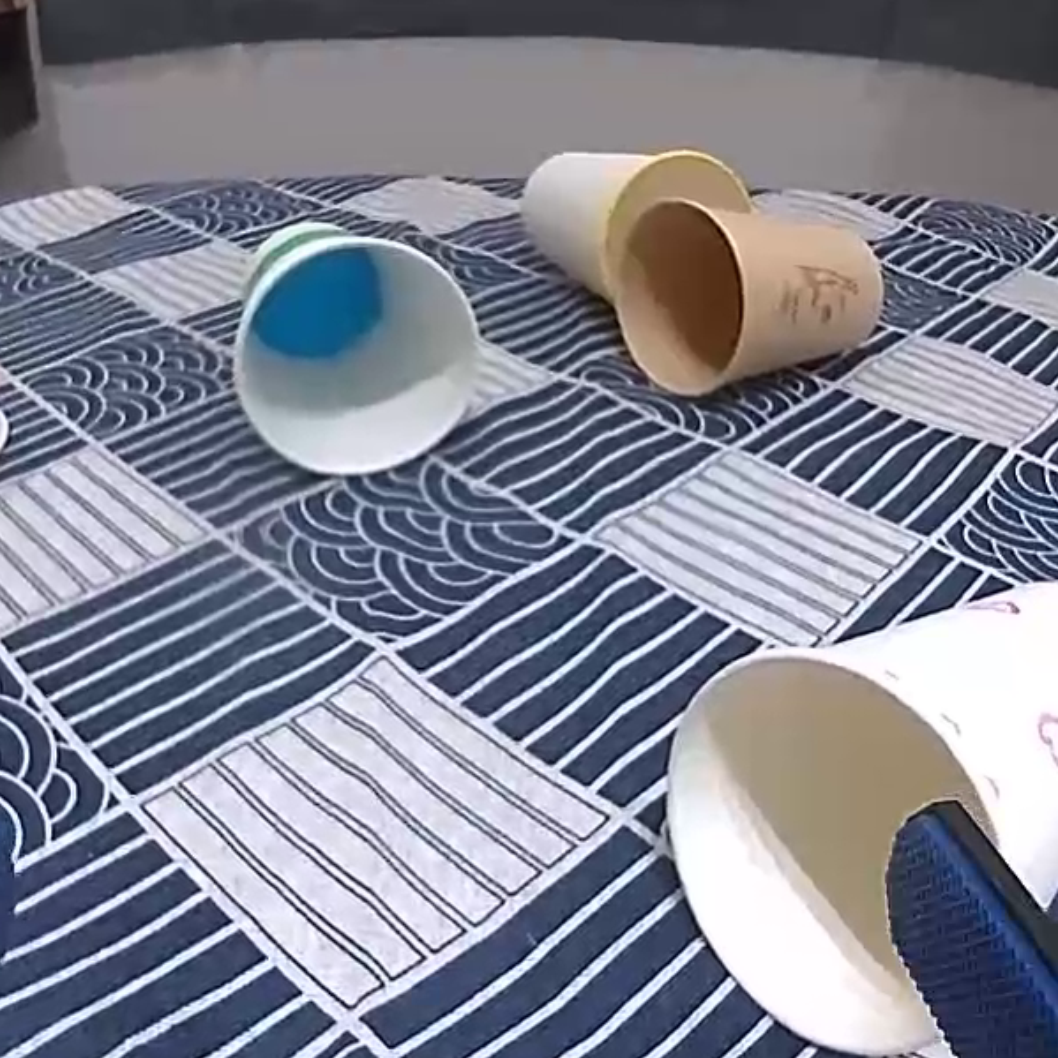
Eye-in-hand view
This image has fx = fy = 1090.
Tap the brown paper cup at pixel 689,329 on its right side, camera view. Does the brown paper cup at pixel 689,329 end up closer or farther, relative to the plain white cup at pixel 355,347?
closer
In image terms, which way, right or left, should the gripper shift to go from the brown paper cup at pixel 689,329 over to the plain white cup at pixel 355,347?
left
